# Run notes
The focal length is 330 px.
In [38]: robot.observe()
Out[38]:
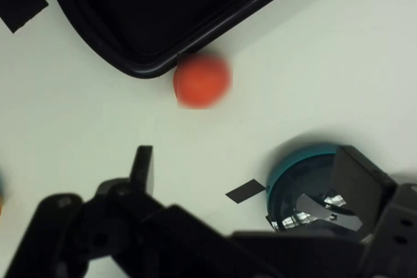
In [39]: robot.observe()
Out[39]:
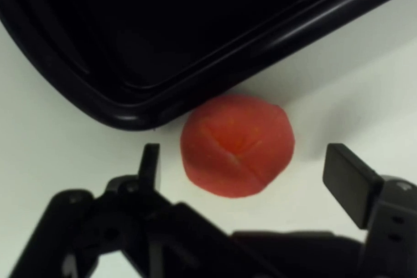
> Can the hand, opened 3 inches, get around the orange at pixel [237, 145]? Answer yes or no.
yes
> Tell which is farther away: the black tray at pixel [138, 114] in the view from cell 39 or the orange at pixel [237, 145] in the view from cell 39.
the black tray
